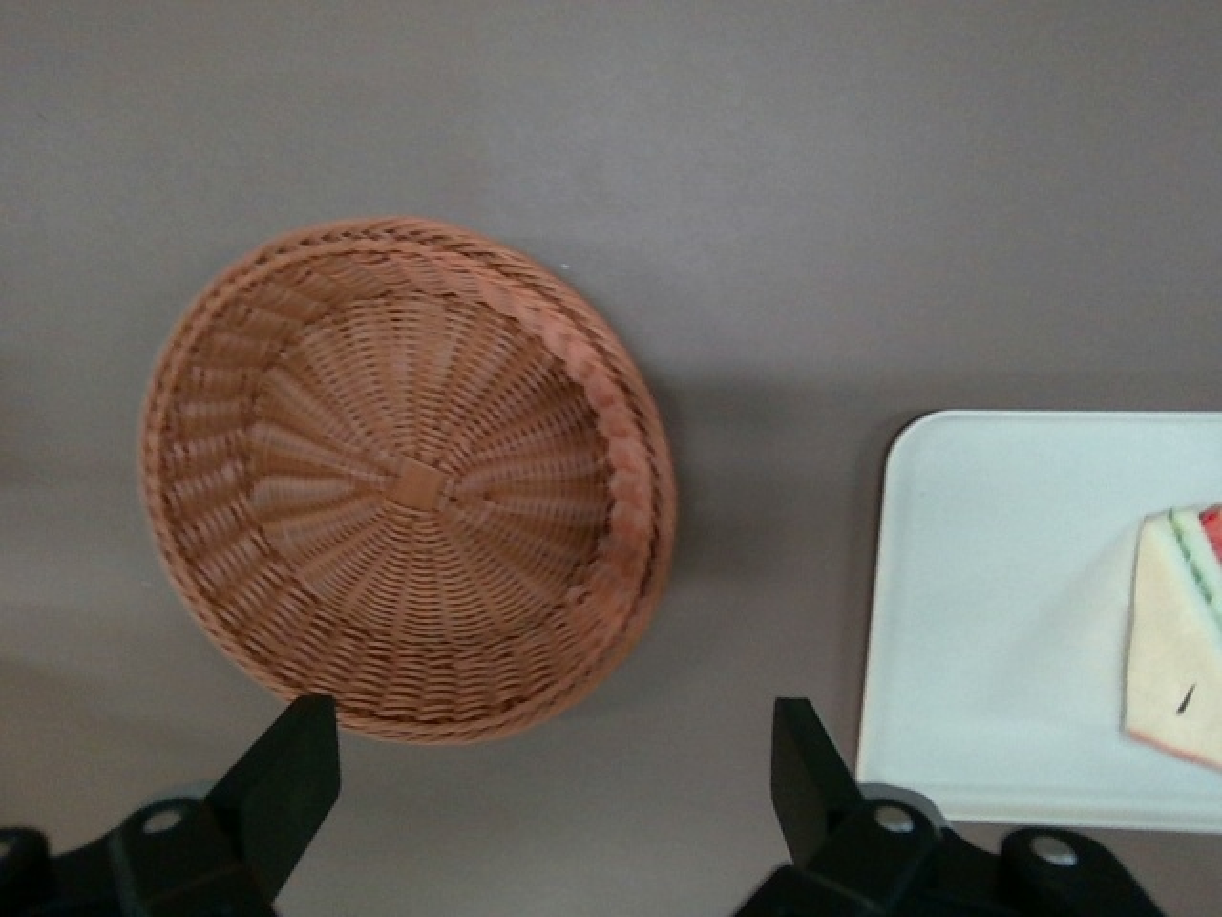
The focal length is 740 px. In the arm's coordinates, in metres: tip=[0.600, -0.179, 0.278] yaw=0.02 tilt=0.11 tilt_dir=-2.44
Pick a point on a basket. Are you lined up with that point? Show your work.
Basket: at (405, 478)
Where the gripper would land: (627, 464)
Gap right in the picture ≈ -0.132 m
Gap up in the picture ≈ -0.017 m
Picture right, in the arm's axes = (cos(yaw), sin(yaw)) = (cos(0.02), sin(0.02)) = (1.000, 0.020)
Picture up, in the arm's axes = (-sin(yaw), cos(yaw)) = (-0.020, 1.000)
Move = gap right × picture right + gap up × picture up = -0.132 × (1.000, 0.020) + (-0.017) × (-0.020, 1.000) = (-0.132, -0.020) m
New position = tip + move = (0.600, -0.179) + (-0.132, -0.020) = (0.468, -0.199) m
Length of the move = √((-0.132)² + (-0.020)²) = 0.134 m
Lined up (within 0.02 m)? 0.134 ≥ 0.02, so no
